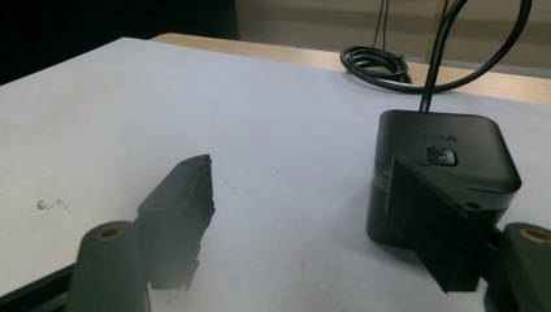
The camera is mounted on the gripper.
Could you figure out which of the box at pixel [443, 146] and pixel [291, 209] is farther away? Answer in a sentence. Ranking the box at pixel [443, 146] and pixel [291, 209] by depth, the farther comes out as pixel [291, 209].
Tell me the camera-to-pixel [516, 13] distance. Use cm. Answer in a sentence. The z-distance from the camera to pixel [516, 13] is 103.5 centimeters.
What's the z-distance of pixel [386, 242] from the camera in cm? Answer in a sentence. From where the picture was taken, pixel [386, 242] is about 16.3 centimeters away.
